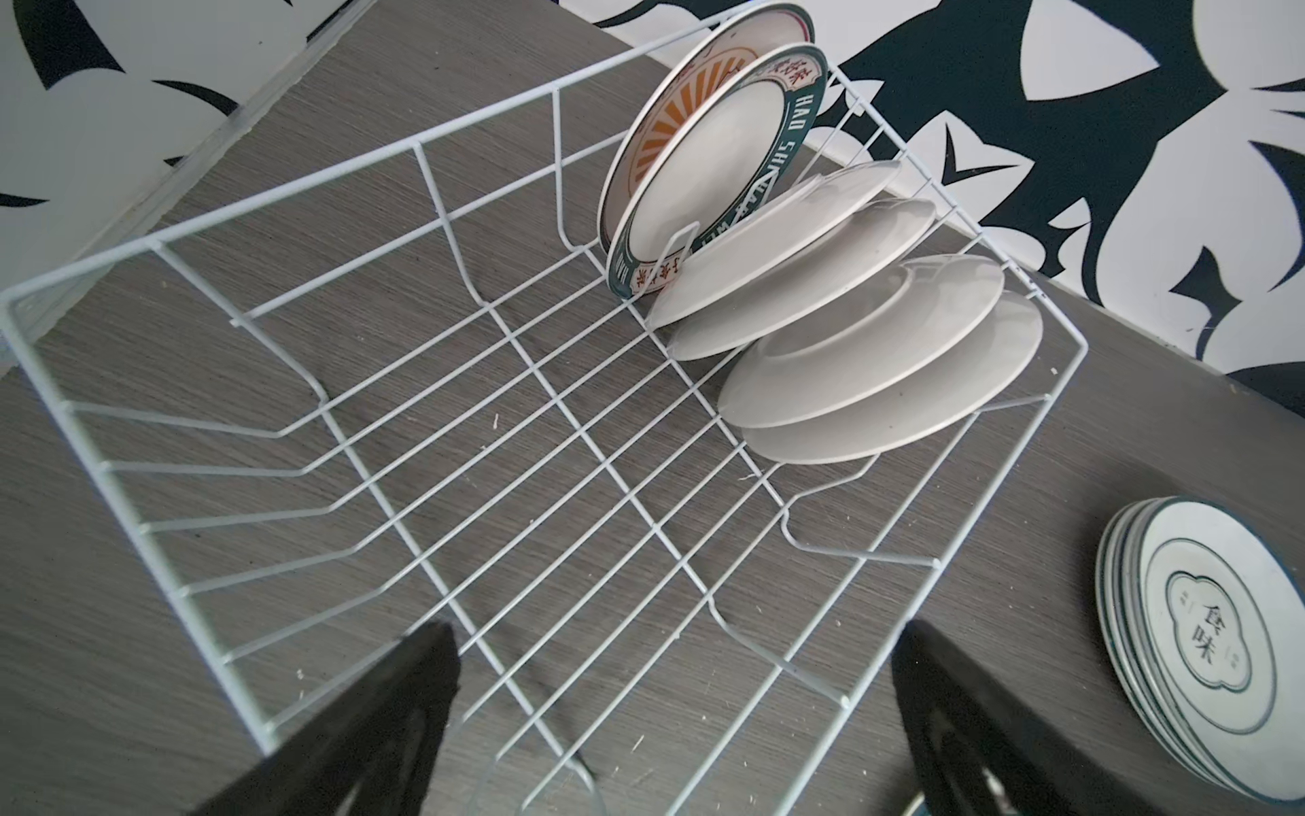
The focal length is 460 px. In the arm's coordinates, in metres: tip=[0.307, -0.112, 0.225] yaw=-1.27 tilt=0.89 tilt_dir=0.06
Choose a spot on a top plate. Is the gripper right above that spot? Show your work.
Top plate: pixel (673, 106)
Going straight down, the gripper lands at: (571, 611)
Gap right in the picture ~ 0.021 m
Gap up in the picture ~ 0.230 m
Picture right, in the arm's axes = (cos(yaw), sin(yaw)) = (cos(-1.27), sin(-1.27)) = (0.296, -0.955)
Picture up, in the arm's axes = (-sin(yaw), cos(yaw)) = (0.955, 0.296)
Move = gap right * picture right + gap up * picture up = 0.021 * (0.296, -0.955) + 0.230 * (0.955, 0.296) = (0.226, 0.048) m
New position = tip + move = (0.307, -0.112) + (0.226, 0.048) = (0.533, -0.064) m
Distance to move = sqrt(0.226**2 + 0.048**2) = 0.231 m
Lined up (within 0.02 m)? 0.231 >= 0.02, so no
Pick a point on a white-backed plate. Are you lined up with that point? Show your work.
White-backed plate: pixel (913, 409)
Going straight down, the gripper lands at: (571, 611)
Gap right in the picture ~ 0.143 m
Gap up in the picture ~ 0.087 m
Picture right, in the arm's axes = (cos(yaw), sin(yaw)) = (cos(-1.27), sin(-1.27)) = (0.296, -0.955)
Picture up, in the arm's axes = (-sin(yaw), cos(yaw)) = (0.955, 0.296)
Move = gap right * picture right + gap up * picture up = 0.143 * (0.296, -0.955) + 0.087 * (0.955, 0.296) = (0.125, -0.111) m
New position = tip + move = (0.307, -0.112) + (0.125, -0.111) = (0.432, -0.223) m
Distance to move = sqrt(0.125**2 + (-0.111)**2) = 0.167 m
Lined up (within 0.02 m)? 0.167 >= 0.02, so no
